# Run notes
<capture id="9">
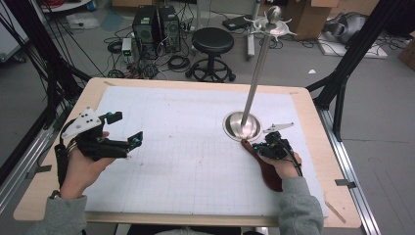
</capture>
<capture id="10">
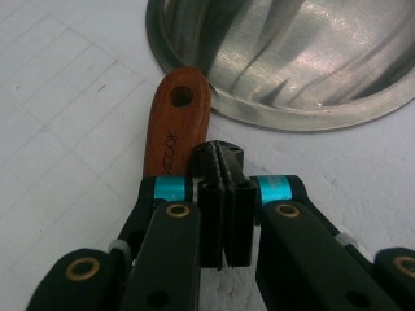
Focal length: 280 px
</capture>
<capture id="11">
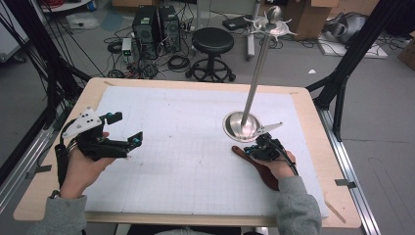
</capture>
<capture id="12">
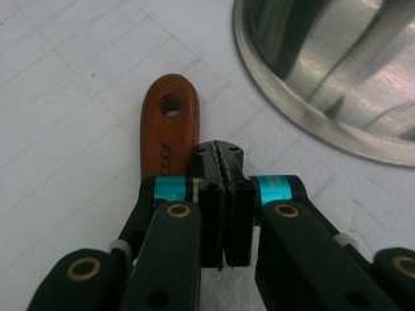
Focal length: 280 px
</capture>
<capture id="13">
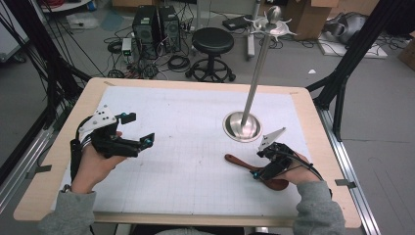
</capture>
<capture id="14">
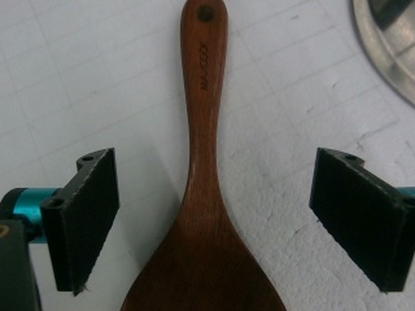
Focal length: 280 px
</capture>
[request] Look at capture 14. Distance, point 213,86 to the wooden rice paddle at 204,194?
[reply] 4.9 centimetres.
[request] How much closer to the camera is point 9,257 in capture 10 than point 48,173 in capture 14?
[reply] 2.8 centimetres.
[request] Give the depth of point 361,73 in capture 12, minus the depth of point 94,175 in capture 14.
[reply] 4.4 centimetres.
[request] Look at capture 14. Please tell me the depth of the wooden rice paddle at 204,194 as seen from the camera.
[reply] 12.2 centimetres.
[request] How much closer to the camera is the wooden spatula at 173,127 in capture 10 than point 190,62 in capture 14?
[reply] 2.9 centimetres.
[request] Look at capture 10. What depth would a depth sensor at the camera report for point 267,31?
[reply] 13.8 centimetres.
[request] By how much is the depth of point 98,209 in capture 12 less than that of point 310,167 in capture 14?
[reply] 2.8 centimetres.
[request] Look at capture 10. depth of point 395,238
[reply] 10.4 centimetres.
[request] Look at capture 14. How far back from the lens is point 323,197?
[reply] 9.0 centimetres.
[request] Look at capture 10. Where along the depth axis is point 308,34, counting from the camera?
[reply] 13.6 centimetres.
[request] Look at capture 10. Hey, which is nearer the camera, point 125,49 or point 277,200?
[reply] Point 277,200.
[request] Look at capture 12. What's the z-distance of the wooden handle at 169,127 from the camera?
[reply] 9.8 centimetres.
